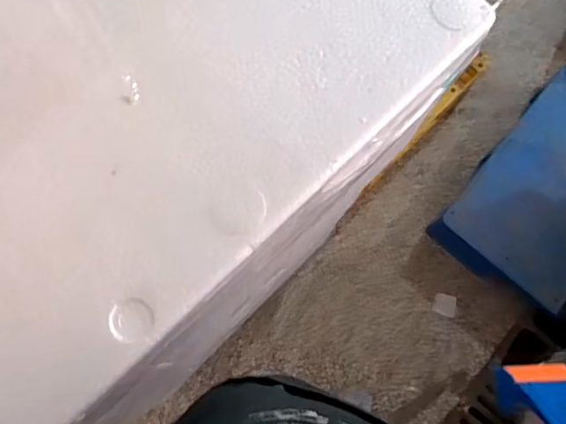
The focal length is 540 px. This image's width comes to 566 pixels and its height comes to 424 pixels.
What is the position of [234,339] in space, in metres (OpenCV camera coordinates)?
(-0.122, 0.322, 1.340)

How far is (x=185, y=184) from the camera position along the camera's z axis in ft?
1.328

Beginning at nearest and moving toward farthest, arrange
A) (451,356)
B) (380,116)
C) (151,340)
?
(151,340)
(380,116)
(451,356)

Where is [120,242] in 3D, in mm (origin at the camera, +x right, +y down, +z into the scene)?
(-117, 23, 392)

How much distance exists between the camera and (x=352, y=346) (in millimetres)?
1361

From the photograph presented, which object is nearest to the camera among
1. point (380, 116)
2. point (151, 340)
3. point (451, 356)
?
point (151, 340)

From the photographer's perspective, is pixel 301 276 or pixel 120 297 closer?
pixel 120 297

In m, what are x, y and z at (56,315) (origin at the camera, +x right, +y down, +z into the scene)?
(-0.156, 0.072, 0.373)

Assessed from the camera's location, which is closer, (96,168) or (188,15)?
(96,168)

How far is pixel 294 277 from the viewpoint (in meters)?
1.382

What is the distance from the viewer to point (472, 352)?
134.8 centimetres

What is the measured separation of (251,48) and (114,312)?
0.228 meters

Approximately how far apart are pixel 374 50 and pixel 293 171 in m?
0.123

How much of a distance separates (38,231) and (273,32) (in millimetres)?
234

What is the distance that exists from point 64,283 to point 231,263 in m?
0.117

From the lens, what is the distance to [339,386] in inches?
52.97

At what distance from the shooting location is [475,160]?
1.467 m

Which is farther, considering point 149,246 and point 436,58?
point 436,58

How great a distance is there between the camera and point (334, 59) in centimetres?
44.0

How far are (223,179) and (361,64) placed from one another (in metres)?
0.146

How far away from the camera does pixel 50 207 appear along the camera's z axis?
0.388 metres

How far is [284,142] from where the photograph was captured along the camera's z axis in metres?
0.419

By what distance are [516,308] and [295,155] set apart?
49.94 inches
